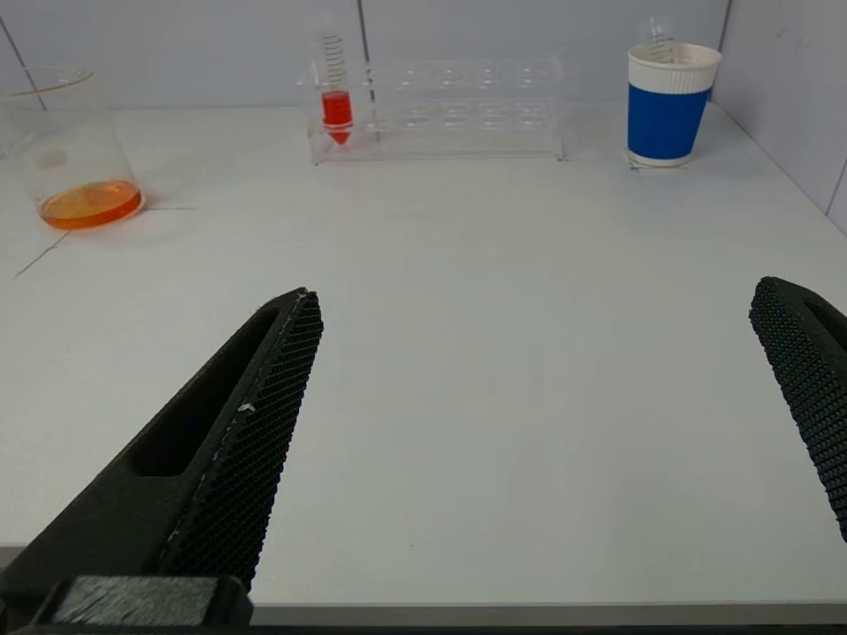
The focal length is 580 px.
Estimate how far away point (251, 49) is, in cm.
64.7
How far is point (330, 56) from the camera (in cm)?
50.2
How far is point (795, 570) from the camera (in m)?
0.22
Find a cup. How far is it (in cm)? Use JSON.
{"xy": [670, 85], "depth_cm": 46.9}
